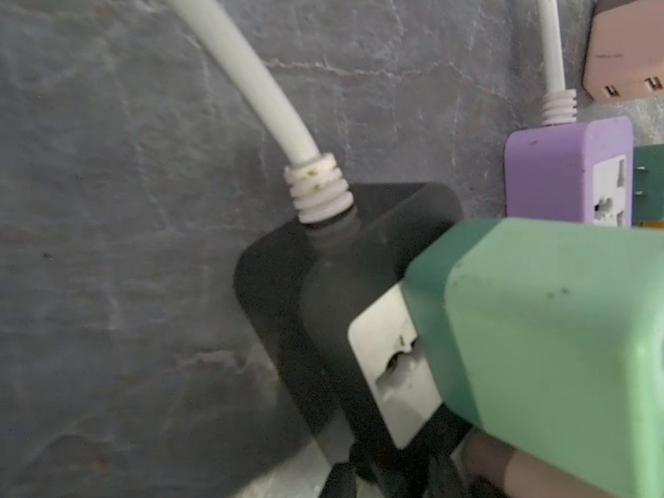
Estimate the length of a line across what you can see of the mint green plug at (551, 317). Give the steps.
Actual span ≈ 4.3 cm
Edge pixels: (540, 458), (559, 222)
Span in the image = √((559 − 540)² + (458 − 222)²) = 237 px
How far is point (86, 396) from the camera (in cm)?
7.4
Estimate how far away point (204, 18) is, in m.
0.076
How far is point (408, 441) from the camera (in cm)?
8.7
